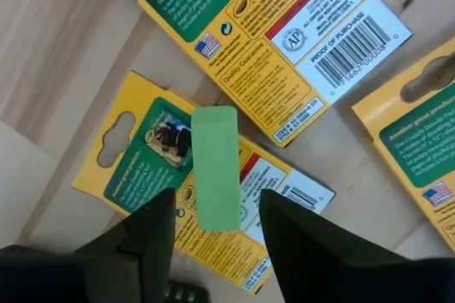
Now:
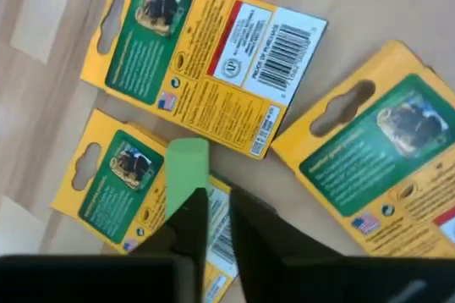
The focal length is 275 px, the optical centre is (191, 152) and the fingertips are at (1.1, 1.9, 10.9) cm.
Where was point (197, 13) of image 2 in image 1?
out of view
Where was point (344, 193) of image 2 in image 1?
[422, 163]
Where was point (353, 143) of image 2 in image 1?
[442, 111]
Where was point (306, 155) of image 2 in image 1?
[390, 121]
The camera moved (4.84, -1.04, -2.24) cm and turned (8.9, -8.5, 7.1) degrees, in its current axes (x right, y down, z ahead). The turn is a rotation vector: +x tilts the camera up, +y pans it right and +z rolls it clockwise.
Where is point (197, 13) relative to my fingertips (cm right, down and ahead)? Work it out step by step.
Match in image 1: out of view, so can't triangulate
Depth by eye ≈ 13.7 cm
Right of the camera = (x − centre x) × depth ÷ focal length = (197 − 191) × 13.7 ÷ 275 = 0.3 cm
Down from the camera = (y − centre y) × depth ÷ focal length = (13 − 152) × 13.7 ÷ 275 = -6.9 cm
From the fingertips = (right, down, depth) − fingertips = (0.3, -6.9, 13.7) − (1.1, 1.9, 10.9) = (-0.8, -8.8, 2.8) cm
Between the fingers? no
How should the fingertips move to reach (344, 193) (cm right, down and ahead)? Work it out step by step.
Match in image 1: (422, 163)
Lens distortion: small
Without the rotation = (422, 163) rotated by (-8.9, 8.5, -7.1) degrees = (508, 175)
Disparity in x = 508 − 344 = 164 px
Pixels from centre = 508 − 191 = 317 px
Depth = (focal length × move right − pixels from centre × move ahead) ÷ disparity = (275 × 4.84 − 317 × (-2.24)) ÷ 164 = (1331 − (-710.08)) ÷ 164 = 2041.08 ÷ 164 = 12.4 cm
Right of the camera = (x − centre x) × depth ÷ focal length = (344 − 191) × 12.4 ÷ 275 = 6.9 cm
Down from the camera = (y − centre y) × depth ÷ focal length = (193 − 152) × 12.4 ÷ 275 = 1.8 cm
From the fingertips = (right, down, depth) − fingertips = (6.9, 1.8, 12.4) − (1.1, 1.9, 10.9) = (5.8, -0.1, 1.5) cm
Between the fingers? no
